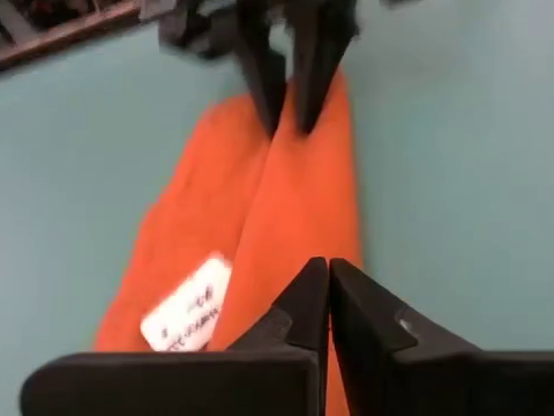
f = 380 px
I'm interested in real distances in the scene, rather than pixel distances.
Measured point to point, the spot at <287, 302> and the spot at <462, 136> are 22.4 centimetres apart.
Relative to the camera, the spot at <518, 336> sits at a depth of 15.8 centimetres.
Relative to the camera, the spot at <287, 302> sits at a depth of 7.6 centimetres.
The estimated depth of the spot at <462, 136> from the camera is 25.0 centimetres.
Relative to the camera, the spot at <347, 201> sits at a depth of 24.1 centimetres.
